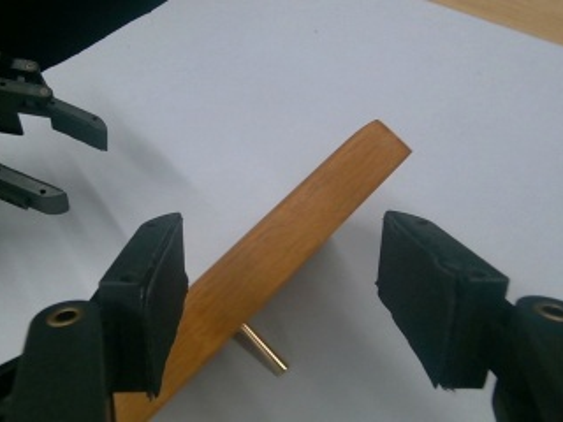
[request] How far away does the brass peg near (261, 349) sit from the point where this was shot? I need it in cm. Roughly is fine. Don't use digits.
[reply] Twenty-two centimetres.
[request] How far does pixel (468, 264) lie from the point of view of this shot? I need it in cm. Roughly is fine. Don't use digits.
[reply] Seven centimetres.
[request] Which is farther away in this picture, pixel (409, 370) or pixel (289, 95)?
[reply] Pixel (289, 95).
[request] Depth estimate for pixel (535, 113), please. I need it in cm. Roughly is fine. Don't use digits.
[reply] Twenty-nine centimetres.
[request] What's the z-distance of pixel (329, 298) from the camera? I need it in cm. Roughly is fine. Don't use digits.
[reply] Twenty-four centimetres.
[request] Find the distance between pixel (428, 312) and the camera. I need it in cm. Roughly is fine. Don't use digits.
[reply] Eight centimetres.
